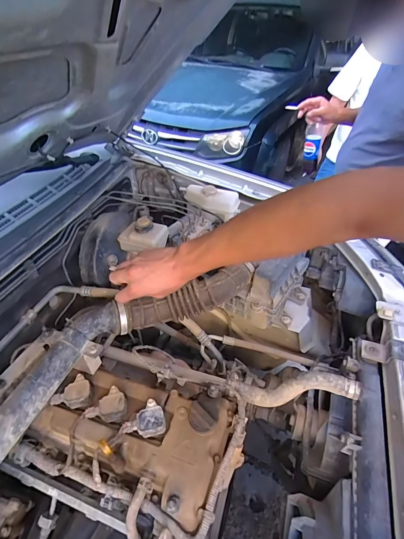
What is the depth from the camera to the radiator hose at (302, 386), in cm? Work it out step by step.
Edge pixels: (236, 392), (359, 382)
Physical size across the view ≈ 24.6 cm
Size in the image = √((359 − 236)² + (392 − 382)²) = 123 px
Focal length ≈ 300 px
Distance = focal length × physical size / size in the image = 300 × 24.6 / 123 = 60.0 cm
